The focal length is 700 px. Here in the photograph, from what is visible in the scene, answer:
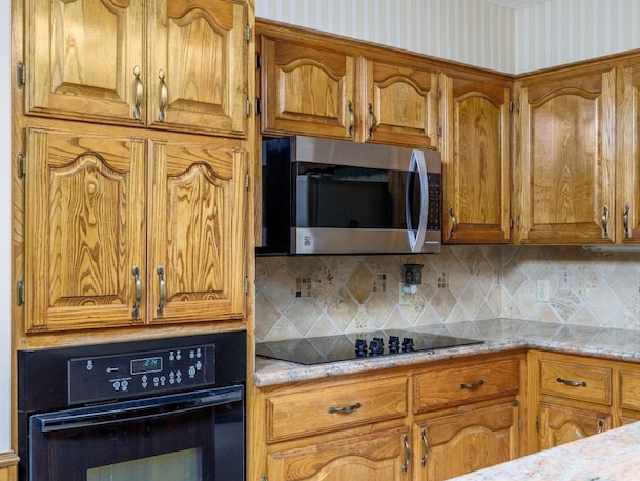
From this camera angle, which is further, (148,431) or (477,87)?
(477,87)

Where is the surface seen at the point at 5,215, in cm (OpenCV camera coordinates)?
(-83, -7, 185)

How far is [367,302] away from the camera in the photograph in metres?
3.35

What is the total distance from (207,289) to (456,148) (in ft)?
5.04

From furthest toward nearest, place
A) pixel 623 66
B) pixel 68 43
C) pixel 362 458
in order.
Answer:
pixel 623 66 > pixel 362 458 > pixel 68 43

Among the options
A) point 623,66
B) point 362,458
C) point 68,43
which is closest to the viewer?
point 68,43

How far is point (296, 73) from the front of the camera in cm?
271

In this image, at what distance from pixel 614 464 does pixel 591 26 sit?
9.27 ft

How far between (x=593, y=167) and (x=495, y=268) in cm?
91

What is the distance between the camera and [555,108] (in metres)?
3.37

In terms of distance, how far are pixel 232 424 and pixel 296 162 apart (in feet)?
3.12

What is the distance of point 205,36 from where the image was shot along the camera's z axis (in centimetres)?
221

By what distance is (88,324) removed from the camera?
6.47ft

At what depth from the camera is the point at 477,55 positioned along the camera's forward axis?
12.1ft

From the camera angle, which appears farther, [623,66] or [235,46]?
[623,66]

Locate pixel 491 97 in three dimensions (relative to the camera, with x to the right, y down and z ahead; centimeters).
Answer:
(83, -69, 340)

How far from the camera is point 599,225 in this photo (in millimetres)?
3200

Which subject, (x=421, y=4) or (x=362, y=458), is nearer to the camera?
(x=362, y=458)

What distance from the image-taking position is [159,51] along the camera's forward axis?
2.11 metres

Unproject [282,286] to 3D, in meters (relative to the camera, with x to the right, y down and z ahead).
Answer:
(-0.16, 0.20, 3.04)

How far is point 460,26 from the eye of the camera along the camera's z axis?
3599 mm

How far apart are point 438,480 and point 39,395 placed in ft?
5.29

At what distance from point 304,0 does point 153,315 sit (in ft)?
5.21
